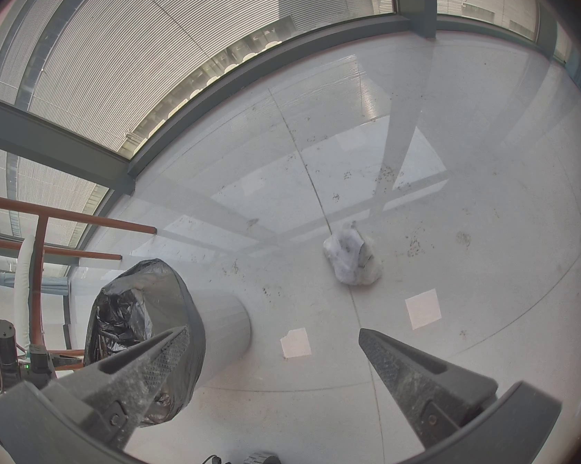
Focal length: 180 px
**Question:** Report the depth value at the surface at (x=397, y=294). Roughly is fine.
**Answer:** ~29 cm

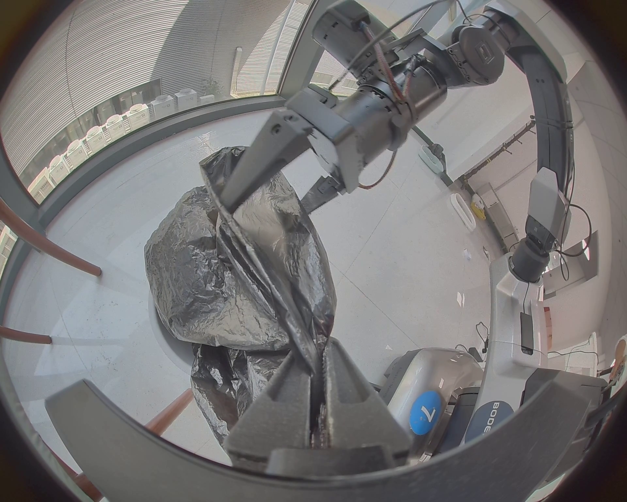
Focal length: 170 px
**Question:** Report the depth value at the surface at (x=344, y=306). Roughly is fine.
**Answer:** ~54 cm

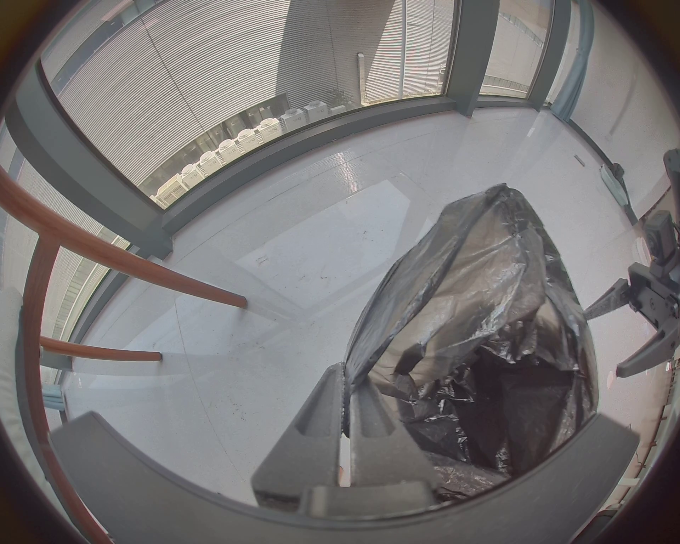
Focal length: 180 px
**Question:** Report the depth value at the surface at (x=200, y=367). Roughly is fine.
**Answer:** ~36 cm

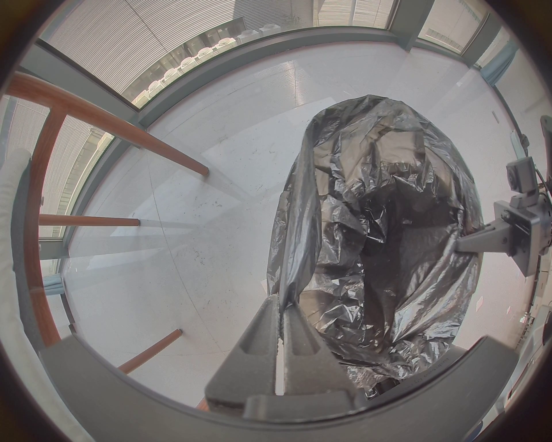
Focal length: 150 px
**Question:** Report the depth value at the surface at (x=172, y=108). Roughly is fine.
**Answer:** ~45 cm

